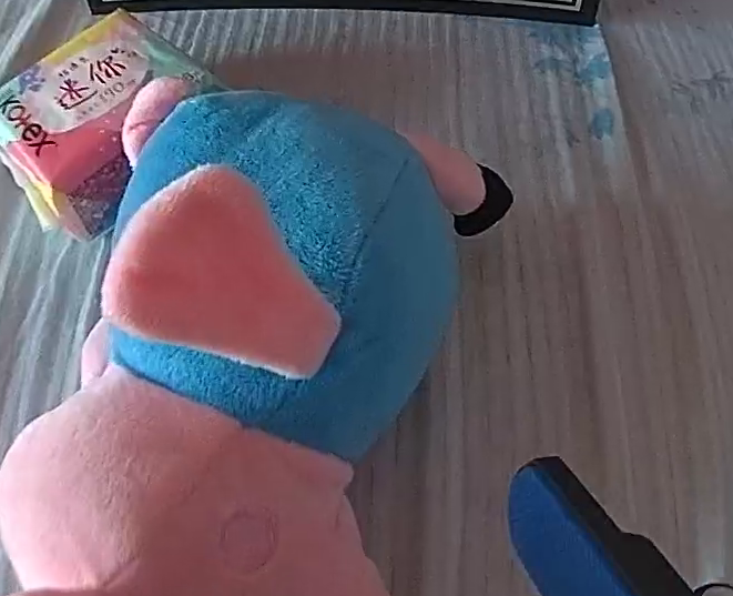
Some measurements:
What is the distance between the camera and the surface at (111, 114)? Maybe 242 millimeters.
I'd like the distance from the camera to the surface at (701, 519). The camera is 226 millimeters from the surface at (701, 519).
So how far away from us is the surface at (401, 54) in this picture? It's about 323 millimeters away.
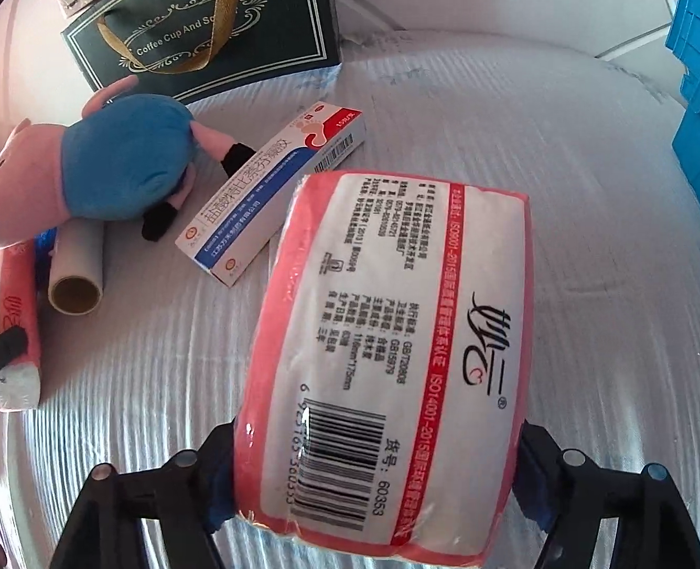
What is the distance between the camera and the surface at (417, 56)? Maybe 271 millimeters.
I'd like the distance from the camera to the surface at (387, 478). The camera is 67 millimeters from the surface at (387, 478).
So how far away from us is the surface at (142, 402) in this picture? It's about 150 millimeters away.
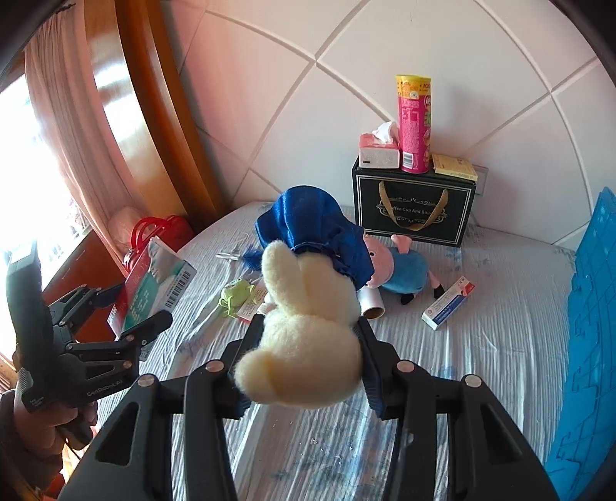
What is the distance between the camera and the surface at (351, 331)? Maybe 93 millimeters.
I'd like the distance from the camera to the surface at (260, 88). The camera is 527 millimeters from the surface at (260, 88).
So how far away from us is the surface at (193, 380) in this picture? It's about 67 millimeters away.
